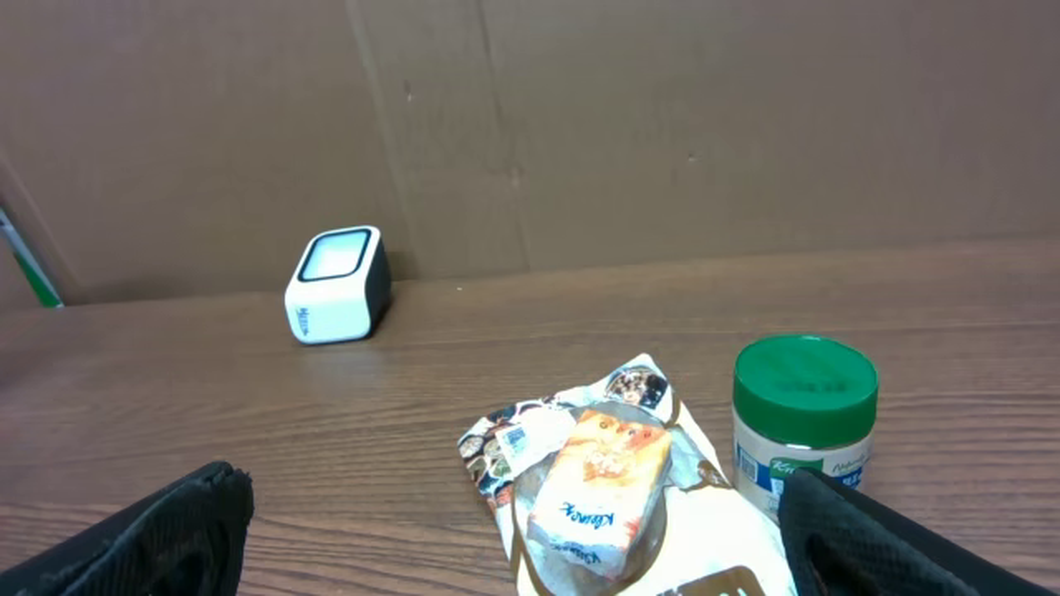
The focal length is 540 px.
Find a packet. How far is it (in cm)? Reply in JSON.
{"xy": [623, 515], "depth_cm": 24.1}
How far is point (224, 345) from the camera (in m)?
0.616
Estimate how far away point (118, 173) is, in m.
0.738
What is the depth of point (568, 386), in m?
0.428
